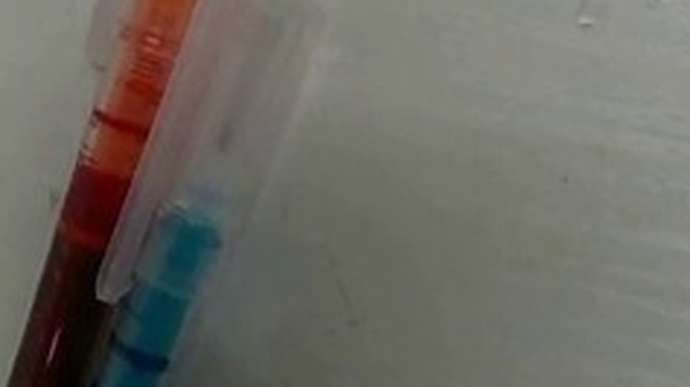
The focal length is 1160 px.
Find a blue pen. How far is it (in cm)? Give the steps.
Position in the image: (240, 71)
Endpoints: (126, 209), (227, 247)
Size in pixels = sqrt((227 - 126)**2 + (247 - 209)**2) = 108 px
True size ~ 1.4 cm
Distance from the camera = focal length * true size / size in pixels = 1160 * 1.4 / 108 = 15.0 cm
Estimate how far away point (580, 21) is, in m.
0.134
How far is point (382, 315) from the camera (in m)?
0.147
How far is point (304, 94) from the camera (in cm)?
14.5
